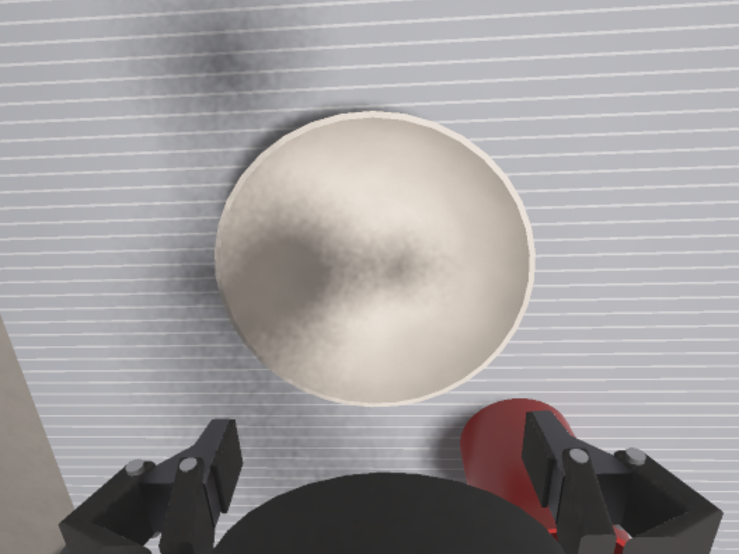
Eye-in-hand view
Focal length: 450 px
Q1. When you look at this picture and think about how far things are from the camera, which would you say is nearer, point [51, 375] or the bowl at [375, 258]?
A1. That's the bowl at [375, 258].

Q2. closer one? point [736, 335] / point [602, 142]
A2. That would be point [602, 142].

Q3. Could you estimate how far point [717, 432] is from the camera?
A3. Maybe 34 centimetres.

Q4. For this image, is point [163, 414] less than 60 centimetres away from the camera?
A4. Yes.

